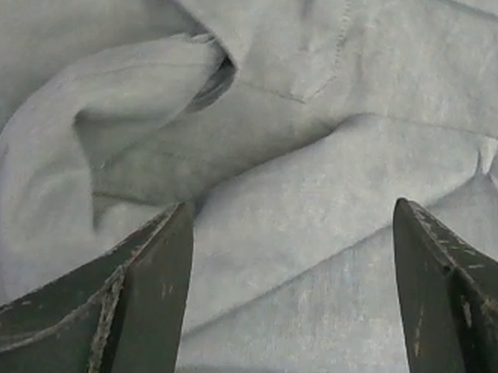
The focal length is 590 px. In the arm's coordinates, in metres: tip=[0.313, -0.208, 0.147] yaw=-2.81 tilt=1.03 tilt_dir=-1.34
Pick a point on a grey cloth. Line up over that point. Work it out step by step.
Grey cloth: at (249, 0)
Going straight down, the gripper lands at: (254, 224)
Error right in the image ~ -0.003 m
Error up in the image ~ 0.105 m
Image right, in the arm's axes = (cos(yaw), sin(yaw)) = (cos(-2.81), sin(-2.81)) = (-0.946, -0.326)
Image up, in the arm's axes = (-sin(yaw), cos(yaw)) = (0.326, -0.946)
Move = error right * image right + error up * image up = -0.003 * (-0.946, -0.326) + 0.105 * (0.326, -0.946) = (0.037, -0.098) m
New position = tip + move = (0.313, -0.208) + (0.037, -0.098) = (0.350, -0.306) m
Length of the move = sqrt(0.037**2 + (-0.098)**2) = 0.105 m
Lined up to begin with (within 0.02 m)? 0.105 >= 0.02, so no
